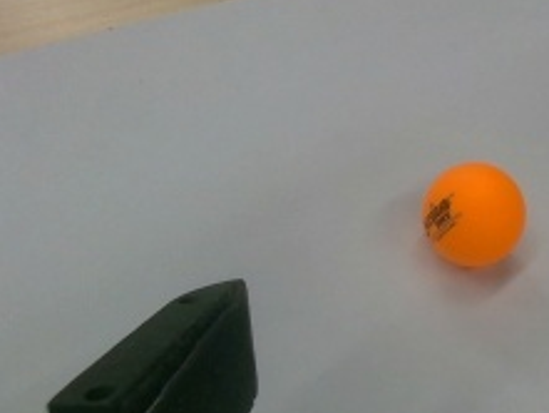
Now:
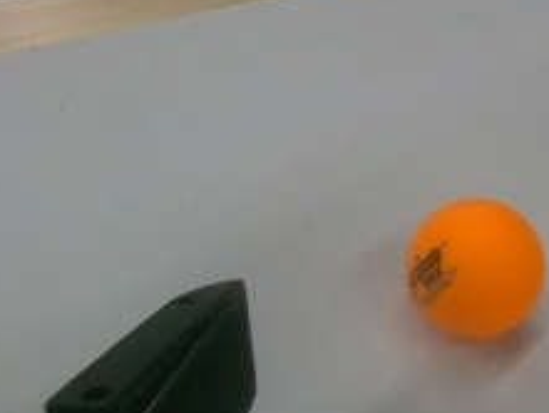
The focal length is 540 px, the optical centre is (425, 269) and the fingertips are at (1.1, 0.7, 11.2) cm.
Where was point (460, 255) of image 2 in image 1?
[463, 205]
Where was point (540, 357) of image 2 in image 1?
[522, 282]
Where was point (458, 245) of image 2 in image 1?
[461, 198]
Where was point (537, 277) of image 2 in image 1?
[520, 224]
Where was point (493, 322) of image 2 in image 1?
[486, 255]
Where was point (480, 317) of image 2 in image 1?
[476, 251]
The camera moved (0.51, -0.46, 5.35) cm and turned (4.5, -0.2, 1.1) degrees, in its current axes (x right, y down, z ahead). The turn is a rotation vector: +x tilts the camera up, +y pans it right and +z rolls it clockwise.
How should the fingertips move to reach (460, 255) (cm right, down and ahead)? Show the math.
Same point in image 1: (463, 205)
Lens distortion: small
Corrected for the turn = (463, 205) rotated by (-4.5, 0.2, -1.1) degrees = (464, 247)
Disparity in y = 247 − 255 = -8 px, too small to triangulate
Depth ≈ 13.8 cm
Right of the camera = (x − centre x) × depth / focal length = (460 − 425) × 13.8 / 540 = 0.9 cm
Down from the camera = (y − centre y) × depth / focal length = (255 − 269) × 13.8 / 540 = -0.4 cm
Offset = (right, down, depth) − fingertips = (0.9, -0.4, 13.8) − (1.1, 0.7, 11.2) = (-0.2, -1.1, 2.6) cm
Between the fingers? no
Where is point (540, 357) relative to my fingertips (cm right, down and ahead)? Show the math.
Same point in image 1: (522, 282)
Lens distortion: small
Corrected for the turn = (522, 282) rotated by (-4.5, 0.2, -1.1) degrees = (525, 323)
Disparity in y = 323 − 357 = -34 px
Pixels from centre = 323 − 269 = 54 px
Depth = (focal length × move down − pixels from centre × move ahead) / disparity = (540 × (-0.46) − 54 × 5.35) / (-34) = (-248.4 − 288.9) / (-34) = -537.3 / (-34) = 15.8 cm
Right of the camera = (x − centre x) × depth / focal length = (540 − 425) × 15.8 / 540 = 3.4 cm
Down from the camera = (y − centre y) × depth / focal length = (357 − 269) × 15.8 / 540 = 2.6 cm
Offset = (right, down, depth) − fingertips = (3.4, 2.6, 15.8) − (1.1, 0.7, 11.2) = (2.3, 1.9, 4.6) cm
Between the fingers? no
